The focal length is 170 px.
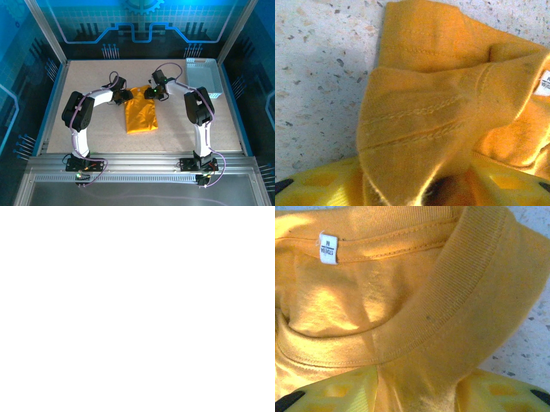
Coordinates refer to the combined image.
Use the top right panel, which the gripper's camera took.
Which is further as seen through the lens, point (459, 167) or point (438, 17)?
point (438, 17)

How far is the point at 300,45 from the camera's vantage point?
7.0cm

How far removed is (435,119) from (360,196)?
0.049 meters

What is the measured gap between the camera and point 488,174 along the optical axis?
0.069 meters

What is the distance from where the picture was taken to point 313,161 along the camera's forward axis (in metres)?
0.081

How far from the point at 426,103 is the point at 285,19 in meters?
0.066

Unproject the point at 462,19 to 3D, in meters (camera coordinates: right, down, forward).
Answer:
(0.028, -0.046, 0.093)

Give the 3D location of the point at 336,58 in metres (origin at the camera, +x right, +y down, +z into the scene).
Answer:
(-0.035, -0.021, 0.077)

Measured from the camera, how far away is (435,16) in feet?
0.281

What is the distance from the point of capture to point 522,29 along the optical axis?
0.410 feet

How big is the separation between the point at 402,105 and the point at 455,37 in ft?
0.171

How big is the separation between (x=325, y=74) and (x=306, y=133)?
29mm

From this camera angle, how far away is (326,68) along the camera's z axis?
2.99 inches

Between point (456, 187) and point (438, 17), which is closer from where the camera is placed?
point (456, 187)

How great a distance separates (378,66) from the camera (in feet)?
0.257

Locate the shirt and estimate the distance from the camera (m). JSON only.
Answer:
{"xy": [425, 107], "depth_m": 0.067}

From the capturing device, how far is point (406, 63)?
0.085 metres

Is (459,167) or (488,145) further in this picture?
(488,145)
